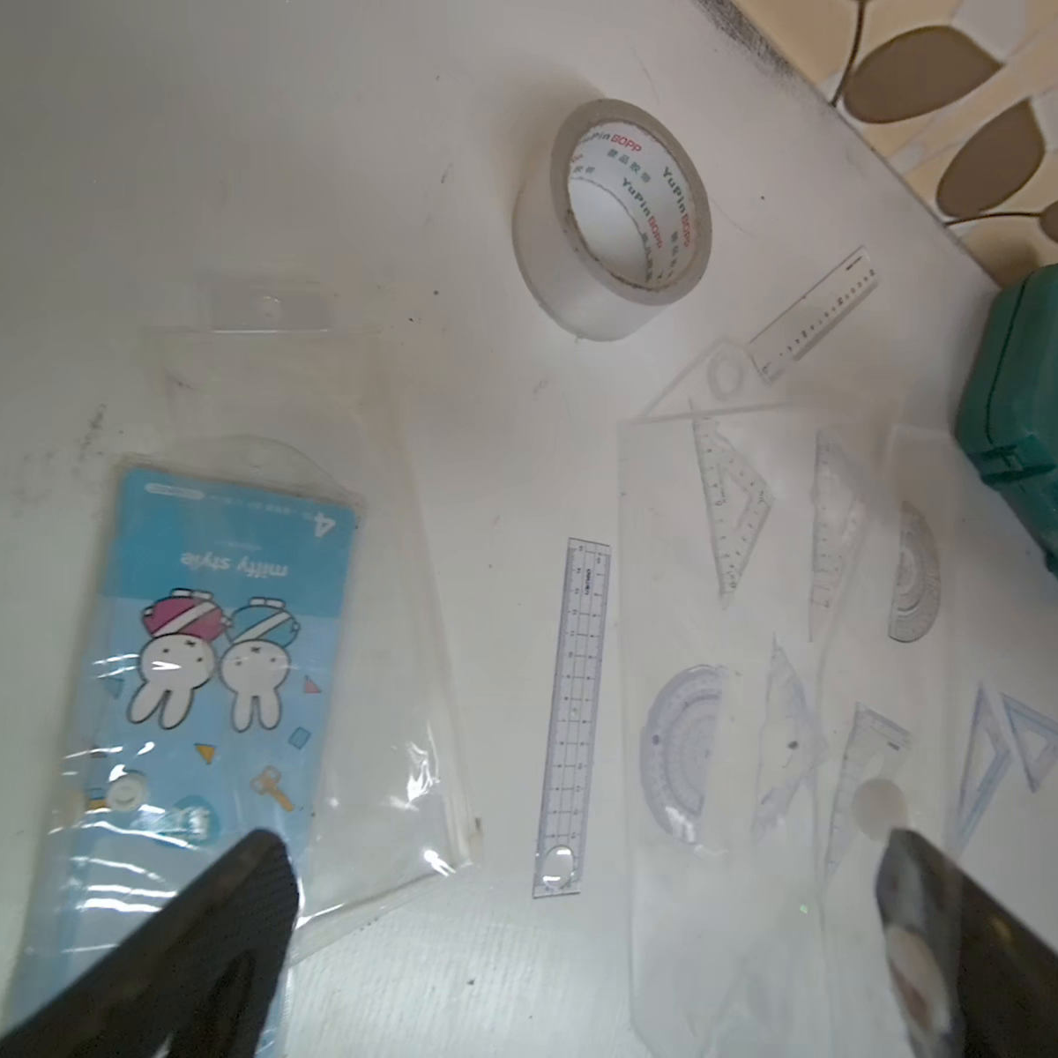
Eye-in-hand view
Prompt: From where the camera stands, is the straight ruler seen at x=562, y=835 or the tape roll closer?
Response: straight ruler

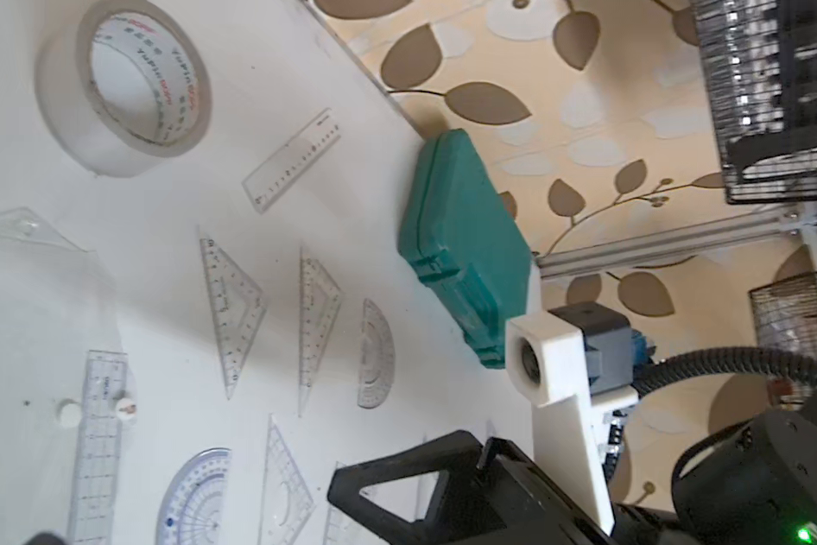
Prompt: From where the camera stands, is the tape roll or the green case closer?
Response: tape roll

